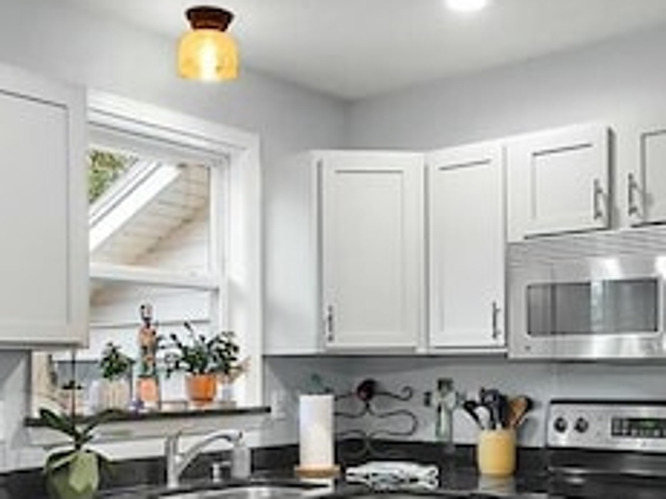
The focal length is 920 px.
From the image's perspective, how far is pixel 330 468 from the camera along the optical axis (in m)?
3.65

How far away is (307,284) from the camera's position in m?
3.78

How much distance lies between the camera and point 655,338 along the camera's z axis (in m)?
2.97

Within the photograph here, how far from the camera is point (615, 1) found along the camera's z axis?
3.31 meters

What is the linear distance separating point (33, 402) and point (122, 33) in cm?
136

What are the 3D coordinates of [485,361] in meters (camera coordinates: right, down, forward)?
(0.65, 0.49, 3.86)

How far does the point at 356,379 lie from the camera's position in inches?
168

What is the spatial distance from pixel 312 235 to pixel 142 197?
69 centimetres

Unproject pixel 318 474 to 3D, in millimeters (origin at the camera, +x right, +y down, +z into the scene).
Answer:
(-57, 902, 3588)

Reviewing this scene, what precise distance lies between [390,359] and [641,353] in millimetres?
1411

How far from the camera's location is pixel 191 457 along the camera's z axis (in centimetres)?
344

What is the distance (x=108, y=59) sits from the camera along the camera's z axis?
11.1 feet

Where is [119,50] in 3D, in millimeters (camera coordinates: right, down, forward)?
(-759, -691, 3423)

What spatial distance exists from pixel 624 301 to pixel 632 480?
714mm

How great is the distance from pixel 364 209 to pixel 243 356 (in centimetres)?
78

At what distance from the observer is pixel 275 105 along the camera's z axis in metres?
4.10

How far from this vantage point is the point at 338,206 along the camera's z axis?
12.5 ft

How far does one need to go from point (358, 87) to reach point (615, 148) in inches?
55.6
